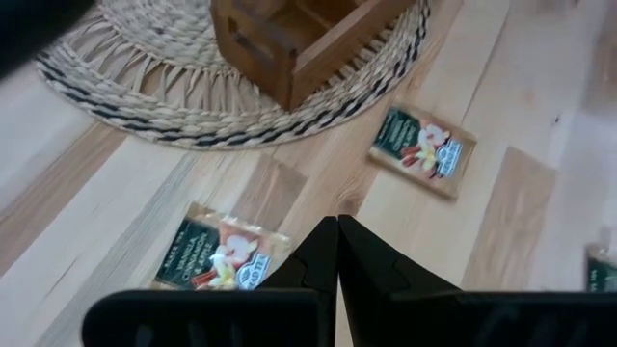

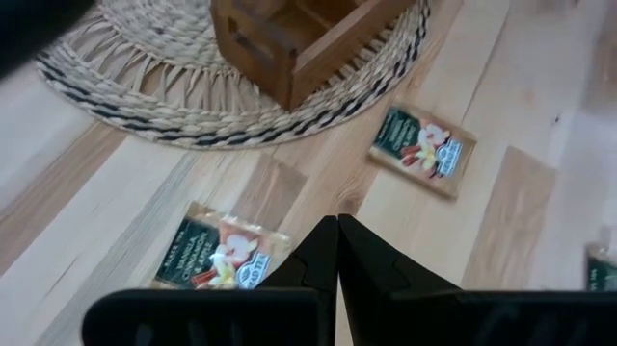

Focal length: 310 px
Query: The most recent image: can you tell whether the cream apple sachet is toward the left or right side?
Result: right
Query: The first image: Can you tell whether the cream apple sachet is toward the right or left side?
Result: right
